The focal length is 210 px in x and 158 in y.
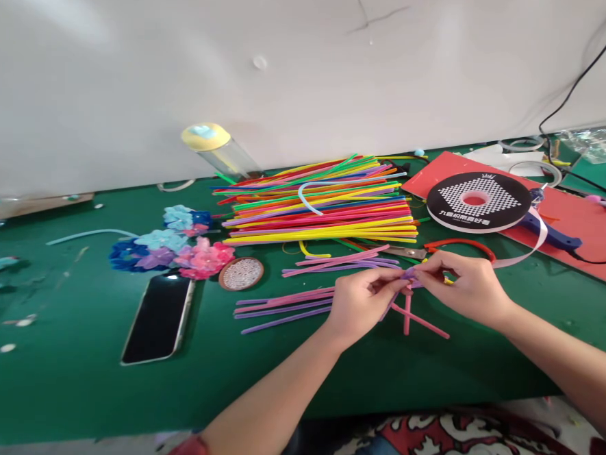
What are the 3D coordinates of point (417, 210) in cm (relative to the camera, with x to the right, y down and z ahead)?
(20.1, -3.9, 34.0)

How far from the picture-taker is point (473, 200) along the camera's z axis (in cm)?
30.1

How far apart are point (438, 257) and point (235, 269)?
33.1cm

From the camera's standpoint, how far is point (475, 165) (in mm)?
335

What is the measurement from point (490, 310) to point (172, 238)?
1.558ft

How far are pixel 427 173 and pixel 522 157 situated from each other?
0.191 metres

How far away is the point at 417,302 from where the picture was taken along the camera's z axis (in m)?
0.263

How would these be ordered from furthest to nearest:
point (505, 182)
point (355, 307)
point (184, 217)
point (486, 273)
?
point (184, 217)
point (505, 182)
point (355, 307)
point (486, 273)

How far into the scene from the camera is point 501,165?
1.043 ft

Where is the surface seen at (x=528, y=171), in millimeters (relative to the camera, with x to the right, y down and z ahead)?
(424, -143, 301)

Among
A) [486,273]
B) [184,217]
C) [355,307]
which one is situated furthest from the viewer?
[184,217]

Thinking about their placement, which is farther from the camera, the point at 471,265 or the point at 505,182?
the point at 505,182

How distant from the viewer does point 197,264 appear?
391mm

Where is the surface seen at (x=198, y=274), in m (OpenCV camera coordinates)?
(-0.152, 0.096, 0.401)

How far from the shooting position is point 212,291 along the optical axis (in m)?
0.410

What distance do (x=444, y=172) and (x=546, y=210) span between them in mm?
192

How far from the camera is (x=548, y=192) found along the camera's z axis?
0.259 meters

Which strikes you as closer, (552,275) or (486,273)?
(486,273)

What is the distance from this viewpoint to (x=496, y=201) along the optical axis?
259mm

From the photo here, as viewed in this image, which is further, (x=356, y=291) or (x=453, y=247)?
(x=453, y=247)

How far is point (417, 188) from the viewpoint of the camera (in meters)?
0.355

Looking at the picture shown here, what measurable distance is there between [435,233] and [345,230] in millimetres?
151

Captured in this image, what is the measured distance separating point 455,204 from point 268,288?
349 millimetres
